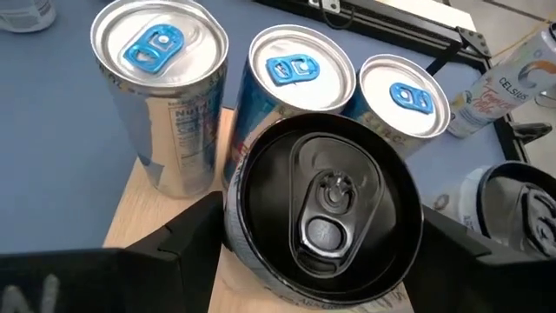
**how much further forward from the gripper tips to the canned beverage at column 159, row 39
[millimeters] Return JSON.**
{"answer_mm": 27}

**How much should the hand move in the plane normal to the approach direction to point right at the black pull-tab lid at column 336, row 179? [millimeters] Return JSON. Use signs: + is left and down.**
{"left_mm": -6, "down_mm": -20}

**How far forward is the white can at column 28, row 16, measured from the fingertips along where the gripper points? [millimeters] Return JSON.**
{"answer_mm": 212}

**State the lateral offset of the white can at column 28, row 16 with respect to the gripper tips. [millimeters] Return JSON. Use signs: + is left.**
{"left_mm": 262}

